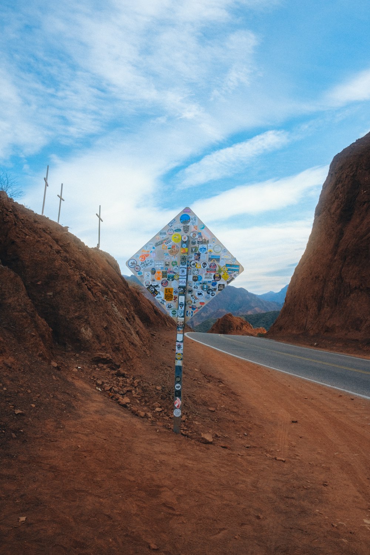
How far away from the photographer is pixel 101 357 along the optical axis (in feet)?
23.4

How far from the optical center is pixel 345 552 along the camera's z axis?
115 inches

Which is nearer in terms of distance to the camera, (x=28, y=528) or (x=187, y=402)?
(x=28, y=528)

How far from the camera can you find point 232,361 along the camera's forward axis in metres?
12.4

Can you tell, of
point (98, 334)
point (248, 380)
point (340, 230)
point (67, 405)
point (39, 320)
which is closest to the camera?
point (67, 405)

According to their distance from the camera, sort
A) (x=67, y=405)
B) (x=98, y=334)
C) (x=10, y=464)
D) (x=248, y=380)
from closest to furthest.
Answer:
1. (x=10, y=464)
2. (x=67, y=405)
3. (x=98, y=334)
4. (x=248, y=380)

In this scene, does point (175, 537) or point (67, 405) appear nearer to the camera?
point (175, 537)

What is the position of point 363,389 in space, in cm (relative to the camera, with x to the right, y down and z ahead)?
(454, 283, 891)

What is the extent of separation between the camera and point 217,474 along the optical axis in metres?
4.05

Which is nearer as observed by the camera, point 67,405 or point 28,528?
point 28,528

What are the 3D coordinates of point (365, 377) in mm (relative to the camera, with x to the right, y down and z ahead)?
(5451, 3007, 10570)

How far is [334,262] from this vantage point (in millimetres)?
27156

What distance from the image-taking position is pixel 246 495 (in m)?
3.67

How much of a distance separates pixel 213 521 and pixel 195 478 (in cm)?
74

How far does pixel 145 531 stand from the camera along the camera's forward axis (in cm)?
285

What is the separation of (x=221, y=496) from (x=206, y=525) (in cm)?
52

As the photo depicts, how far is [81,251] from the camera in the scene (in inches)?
464

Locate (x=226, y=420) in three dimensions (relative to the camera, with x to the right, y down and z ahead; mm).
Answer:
(738, 2527, 6211)

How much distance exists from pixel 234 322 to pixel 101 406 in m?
45.2

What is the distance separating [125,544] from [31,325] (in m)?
4.00

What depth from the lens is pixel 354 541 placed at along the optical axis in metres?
3.07

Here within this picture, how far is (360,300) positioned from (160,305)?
21.1m

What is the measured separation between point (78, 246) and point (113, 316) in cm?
416
